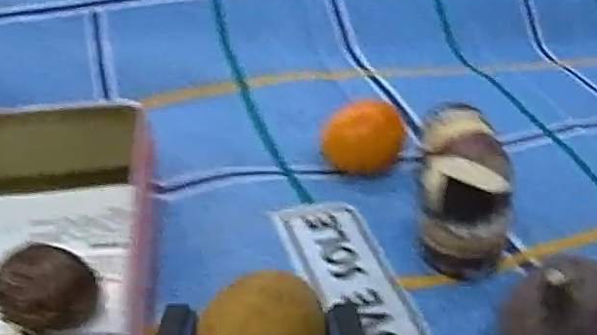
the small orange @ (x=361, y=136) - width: 4 cm
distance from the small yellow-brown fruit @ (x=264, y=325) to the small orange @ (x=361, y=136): 18 cm
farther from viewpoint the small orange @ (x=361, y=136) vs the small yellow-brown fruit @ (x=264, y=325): the small orange
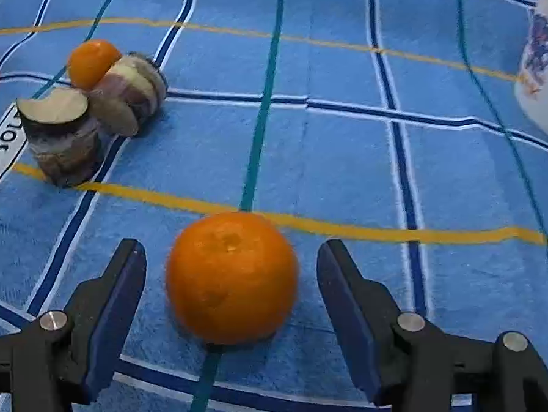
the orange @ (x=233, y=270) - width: 4 cm
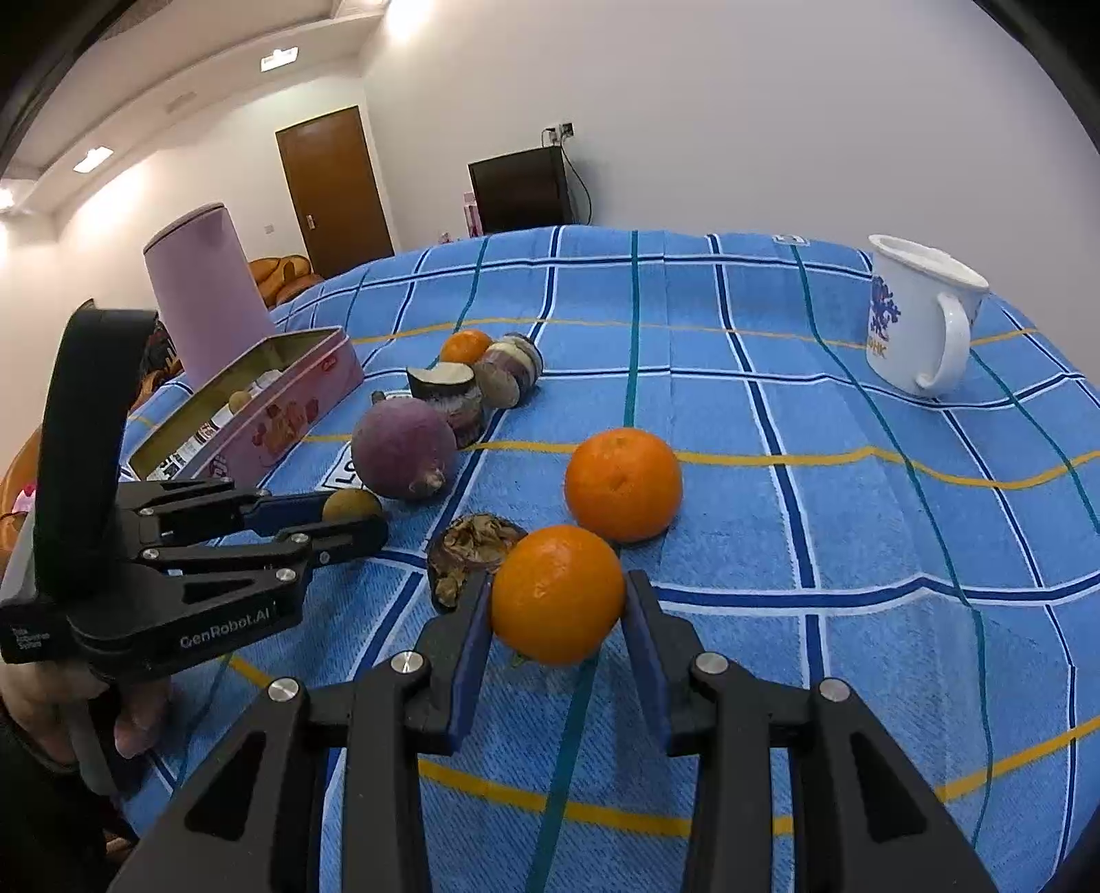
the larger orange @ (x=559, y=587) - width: 3 cm
